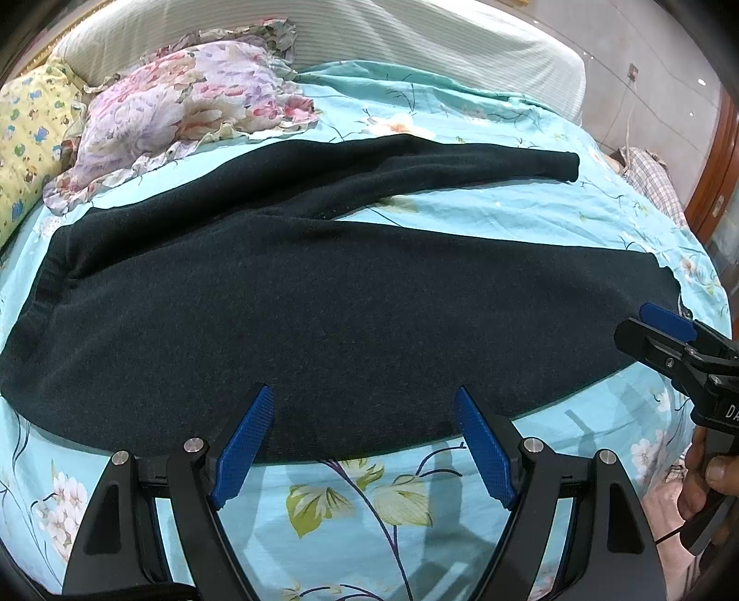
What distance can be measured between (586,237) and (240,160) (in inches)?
13.58

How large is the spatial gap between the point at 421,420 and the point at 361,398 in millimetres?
31

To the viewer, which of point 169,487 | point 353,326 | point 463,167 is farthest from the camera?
point 463,167

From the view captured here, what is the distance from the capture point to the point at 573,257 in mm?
198

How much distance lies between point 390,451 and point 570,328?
14.5cm

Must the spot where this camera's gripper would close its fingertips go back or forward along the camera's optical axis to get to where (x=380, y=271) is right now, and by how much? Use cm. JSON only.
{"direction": "forward", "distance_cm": 4.8}

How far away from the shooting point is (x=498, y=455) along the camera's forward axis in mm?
70

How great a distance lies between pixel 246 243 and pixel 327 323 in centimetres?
8.7

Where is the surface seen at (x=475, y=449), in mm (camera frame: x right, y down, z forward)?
(40, 50, 89)

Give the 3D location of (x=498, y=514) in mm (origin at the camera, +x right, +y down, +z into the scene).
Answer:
(68, 103, 104)

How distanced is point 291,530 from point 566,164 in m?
0.483

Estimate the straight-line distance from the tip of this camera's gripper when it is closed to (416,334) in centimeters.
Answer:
4.4

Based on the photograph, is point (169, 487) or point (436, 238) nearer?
point (169, 487)

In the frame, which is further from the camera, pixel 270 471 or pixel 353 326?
pixel 353 326

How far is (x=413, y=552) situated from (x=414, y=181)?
11.11 inches

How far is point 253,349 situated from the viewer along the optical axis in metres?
0.142

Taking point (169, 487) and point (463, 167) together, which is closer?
point (169, 487)

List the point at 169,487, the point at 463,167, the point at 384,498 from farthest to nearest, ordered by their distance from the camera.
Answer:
the point at 463,167 > the point at 384,498 > the point at 169,487

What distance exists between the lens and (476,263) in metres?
0.189

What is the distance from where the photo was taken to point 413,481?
11.4 cm

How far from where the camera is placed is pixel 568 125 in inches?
19.26

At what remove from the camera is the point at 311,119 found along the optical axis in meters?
0.349

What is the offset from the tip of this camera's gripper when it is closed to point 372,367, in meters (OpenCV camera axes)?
(0.005, -0.006, 0.012)

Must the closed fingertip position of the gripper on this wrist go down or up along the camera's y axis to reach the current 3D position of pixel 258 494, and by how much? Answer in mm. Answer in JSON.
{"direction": "down", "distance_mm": 49}

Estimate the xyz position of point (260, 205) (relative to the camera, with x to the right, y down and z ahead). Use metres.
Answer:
(-0.085, -0.087, 0.213)

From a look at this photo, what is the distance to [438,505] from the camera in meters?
0.108

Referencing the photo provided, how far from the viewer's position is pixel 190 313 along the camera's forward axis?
0.491 ft
